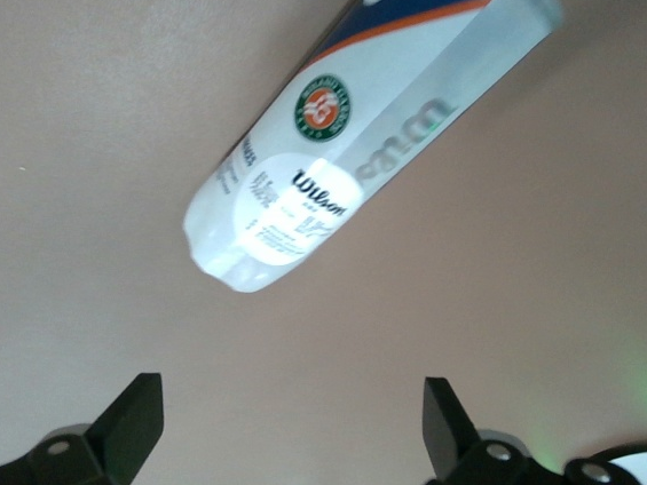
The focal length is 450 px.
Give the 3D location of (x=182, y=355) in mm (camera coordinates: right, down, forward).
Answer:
(-127, 102, 400)

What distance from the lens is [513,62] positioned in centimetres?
19.0

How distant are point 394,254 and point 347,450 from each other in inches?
11.12

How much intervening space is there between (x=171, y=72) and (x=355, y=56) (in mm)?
121

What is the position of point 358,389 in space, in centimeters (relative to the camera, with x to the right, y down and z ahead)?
(3.4, 14.3, 43.4)

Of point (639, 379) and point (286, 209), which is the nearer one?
point (286, 209)

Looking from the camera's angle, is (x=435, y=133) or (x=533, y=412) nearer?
(x=435, y=133)

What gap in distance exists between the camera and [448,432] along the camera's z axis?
4.73 inches

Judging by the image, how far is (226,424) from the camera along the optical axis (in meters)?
0.469

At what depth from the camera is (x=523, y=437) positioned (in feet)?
1.611

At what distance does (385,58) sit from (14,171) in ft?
0.833

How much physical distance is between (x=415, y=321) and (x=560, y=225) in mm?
136

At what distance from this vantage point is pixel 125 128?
272 millimetres

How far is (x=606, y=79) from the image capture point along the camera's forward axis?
0.257m

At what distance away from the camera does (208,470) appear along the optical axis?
52.7 cm

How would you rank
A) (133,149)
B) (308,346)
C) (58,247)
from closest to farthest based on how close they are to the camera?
(133,149) < (58,247) < (308,346)

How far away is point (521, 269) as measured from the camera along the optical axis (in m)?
0.344

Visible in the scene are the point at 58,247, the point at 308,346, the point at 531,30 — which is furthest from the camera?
the point at 308,346

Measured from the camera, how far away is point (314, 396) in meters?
0.439

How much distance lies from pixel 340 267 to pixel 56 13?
23.7cm

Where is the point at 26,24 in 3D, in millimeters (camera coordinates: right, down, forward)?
(-161, -118, 236)

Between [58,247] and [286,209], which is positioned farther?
[58,247]

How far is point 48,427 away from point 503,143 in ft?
1.698
